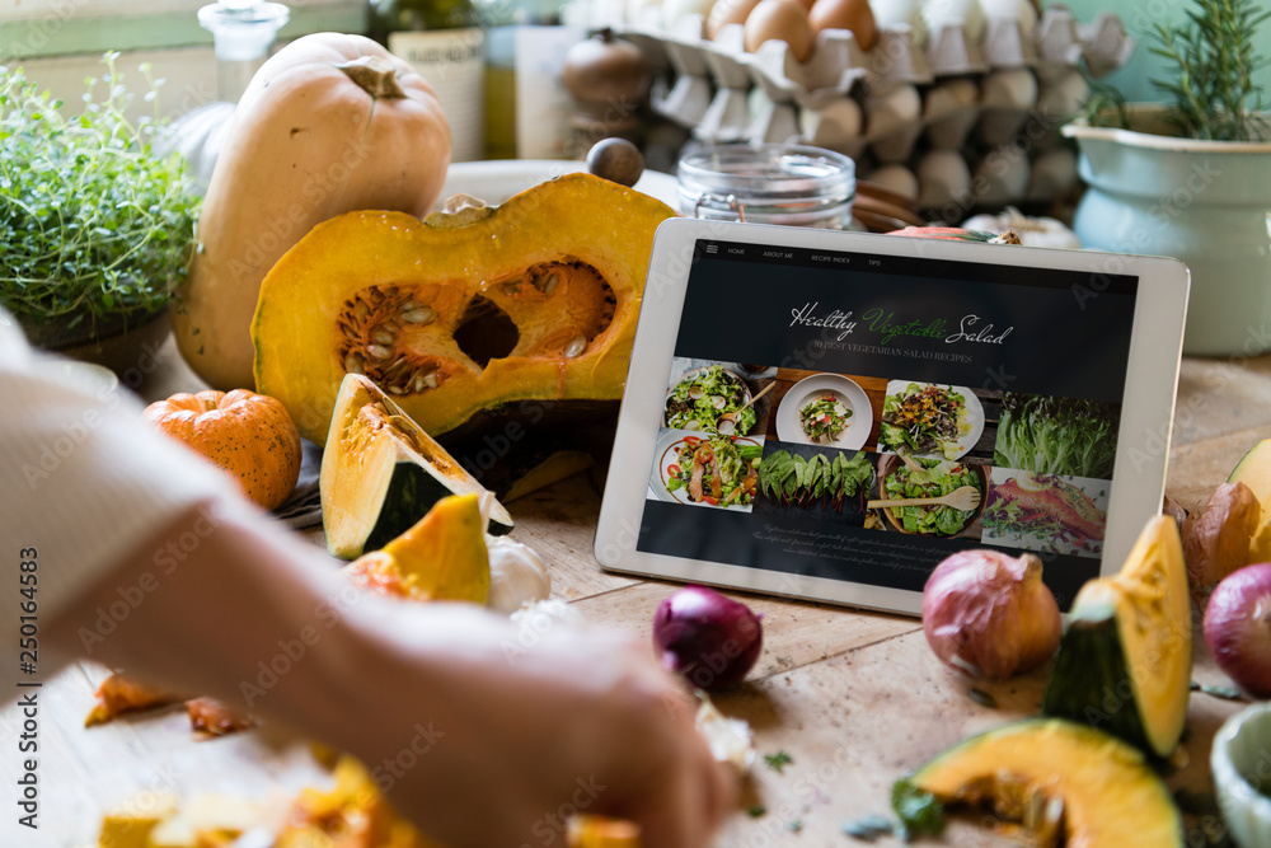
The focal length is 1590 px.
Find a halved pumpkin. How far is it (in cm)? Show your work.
Position in the image: (462, 304)
Edges: (256, 346), (645, 266)
Apparent size = √((645 - 256)² + (346 - 266)²) = 397 px
Physical size ≈ 20.0 cm
Depth = focal length × physical size / apparent size = 1590 × 20.0 / 397 = 80.1 cm
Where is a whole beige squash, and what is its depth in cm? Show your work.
Position in the image: (304, 181)
Edges: (179, 346), (393, 56)
Apparent size = √((393 - 179)² + (346 - 56)²) = 360 px
Physical size ≈ 19.3 cm
Depth = focal length × physical size / apparent size = 1590 × 19.3 / 360 = 85.2 cm
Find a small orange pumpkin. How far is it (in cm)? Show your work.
Position in the image: (237, 437)
Edges: (156, 401), (299, 473)
Apparent size = √((299 - 156)² + (473 - 401)²) = 160 px
Physical size ≈ 7.8 cm
Depth = focal length × physical size / apparent size = 1590 × 7.8 / 160 = 77.5 cm
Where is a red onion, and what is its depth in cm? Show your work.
Position in the image: (990, 613)
Edges: (925, 588), (1058, 641)
Apparent size = √((1058 - 925)² + (641 - 588)²) = 143 px
Physical size ≈ 5.7 cm
Depth = focal length × physical size / apparent size = 1590 × 5.7 / 143 = 63.4 cm
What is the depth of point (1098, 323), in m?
0.686
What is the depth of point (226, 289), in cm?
86.4
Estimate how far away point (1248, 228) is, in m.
0.961
